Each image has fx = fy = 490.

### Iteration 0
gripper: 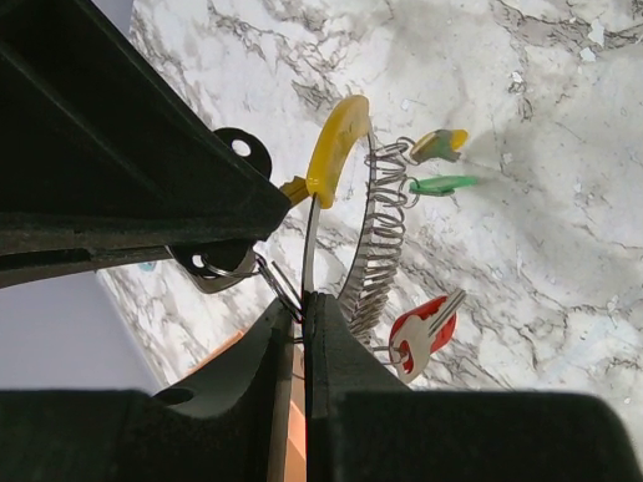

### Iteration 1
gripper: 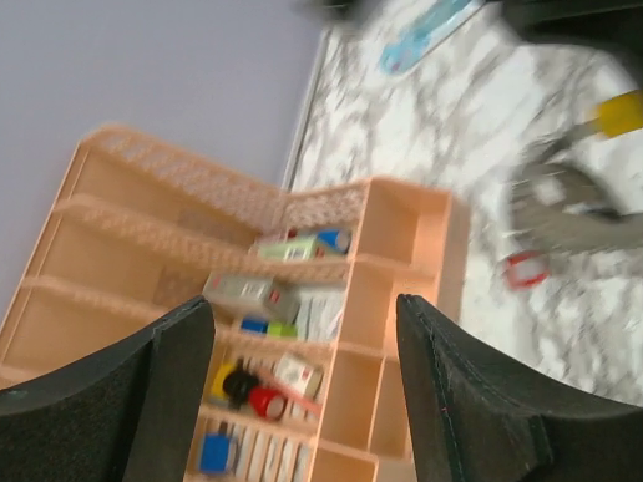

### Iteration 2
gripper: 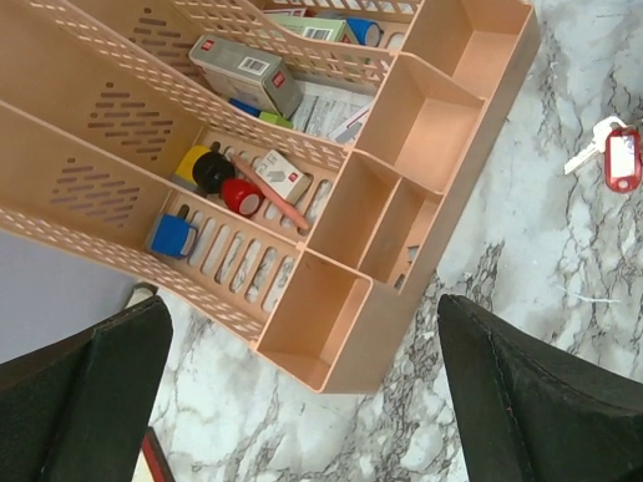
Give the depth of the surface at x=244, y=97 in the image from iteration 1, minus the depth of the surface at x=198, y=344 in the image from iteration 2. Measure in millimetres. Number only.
210
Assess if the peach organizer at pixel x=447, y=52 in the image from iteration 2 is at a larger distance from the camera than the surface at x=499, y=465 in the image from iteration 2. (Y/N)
Y
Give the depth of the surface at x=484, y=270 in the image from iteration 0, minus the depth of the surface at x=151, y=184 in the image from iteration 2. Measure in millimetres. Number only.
-211
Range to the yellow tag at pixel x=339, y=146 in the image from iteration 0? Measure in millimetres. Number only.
156
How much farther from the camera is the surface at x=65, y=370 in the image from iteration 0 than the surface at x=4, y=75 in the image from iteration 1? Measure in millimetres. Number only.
222
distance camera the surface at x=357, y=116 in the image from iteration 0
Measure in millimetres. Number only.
170
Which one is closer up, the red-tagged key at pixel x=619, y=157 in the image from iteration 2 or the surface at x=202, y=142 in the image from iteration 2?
red-tagged key at pixel x=619, y=157 in the image from iteration 2
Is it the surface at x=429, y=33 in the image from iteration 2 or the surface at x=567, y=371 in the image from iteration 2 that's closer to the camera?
surface at x=567, y=371 in the image from iteration 2
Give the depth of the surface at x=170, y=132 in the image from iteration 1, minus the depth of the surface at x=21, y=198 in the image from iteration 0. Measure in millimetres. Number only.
512
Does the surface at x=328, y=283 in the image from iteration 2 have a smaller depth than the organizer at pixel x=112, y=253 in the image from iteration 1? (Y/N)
Y
